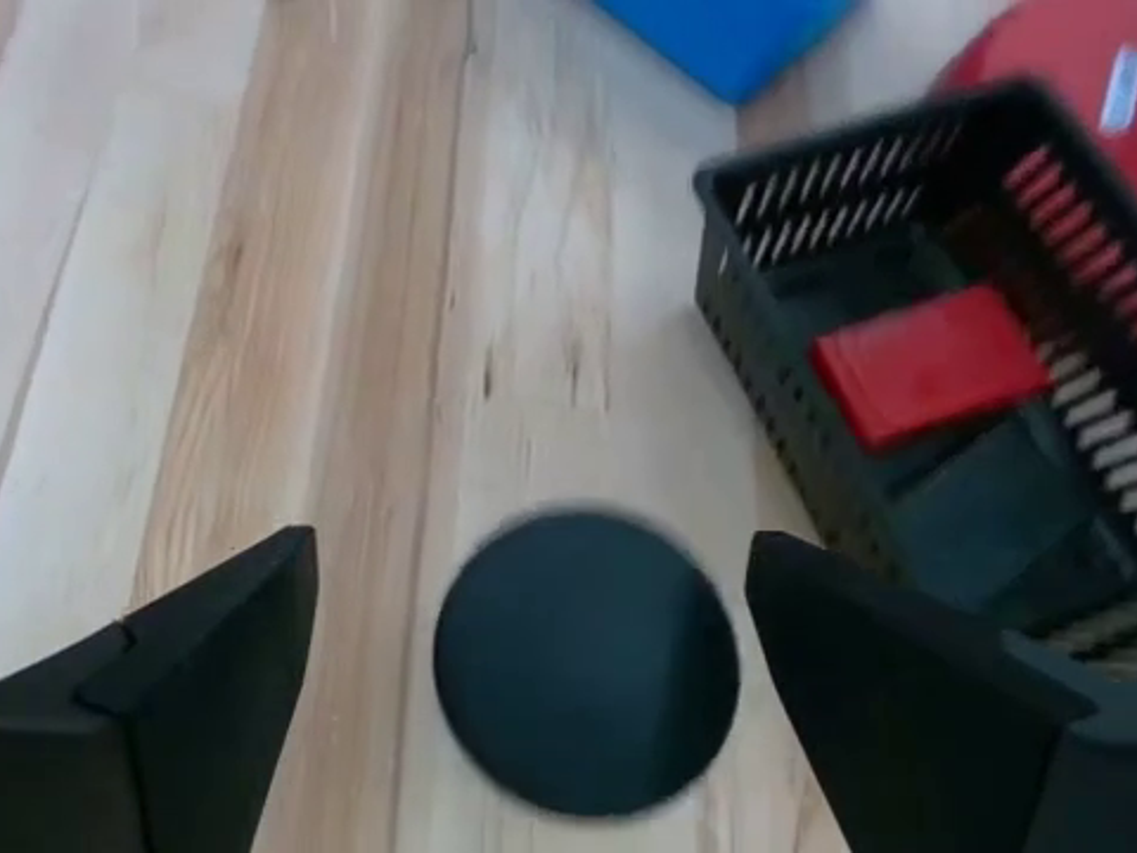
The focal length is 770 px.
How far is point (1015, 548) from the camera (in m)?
0.207
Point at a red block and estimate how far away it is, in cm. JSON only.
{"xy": [936, 356], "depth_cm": 22.4}
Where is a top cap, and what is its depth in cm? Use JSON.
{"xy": [586, 659], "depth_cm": 11.1}
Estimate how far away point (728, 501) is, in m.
0.227
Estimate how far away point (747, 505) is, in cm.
22.7
